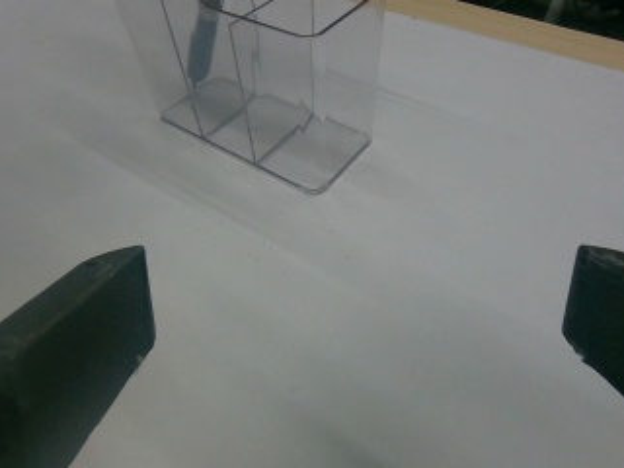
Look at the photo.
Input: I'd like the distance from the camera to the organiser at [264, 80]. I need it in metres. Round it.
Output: The depth is 0.19m.
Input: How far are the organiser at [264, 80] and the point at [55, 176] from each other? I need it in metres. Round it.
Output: Estimated: 0.14m.
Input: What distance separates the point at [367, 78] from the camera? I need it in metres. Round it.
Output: Looks like 0.21m.
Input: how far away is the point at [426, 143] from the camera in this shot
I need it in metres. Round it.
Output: Depth: 0.25m.
